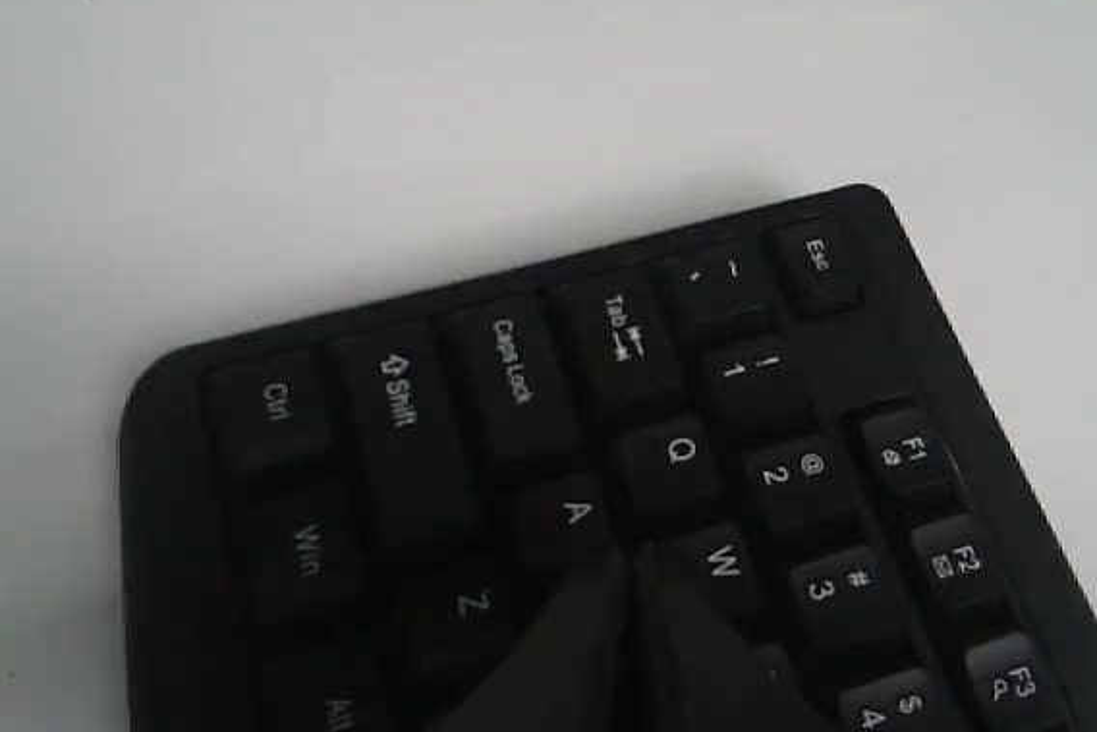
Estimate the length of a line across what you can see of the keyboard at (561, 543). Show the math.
True size ~ 14.5 cm
Edge pixels: (124, 543), (1055, 543)
Size in the image = 1055 - 124 = 931 px
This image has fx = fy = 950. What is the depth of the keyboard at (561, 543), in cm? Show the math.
Distance = focal length * true size / size in the image = 950 * 14.5 / 931 = 14.8 cm
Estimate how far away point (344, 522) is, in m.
0.145
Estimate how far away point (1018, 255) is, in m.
0.196
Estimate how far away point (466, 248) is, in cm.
18.4
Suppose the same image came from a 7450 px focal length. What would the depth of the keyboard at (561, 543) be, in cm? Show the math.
Distance = focal length * true size / size in the image = 7450 * 14.5 / 931 = 116.0 cm
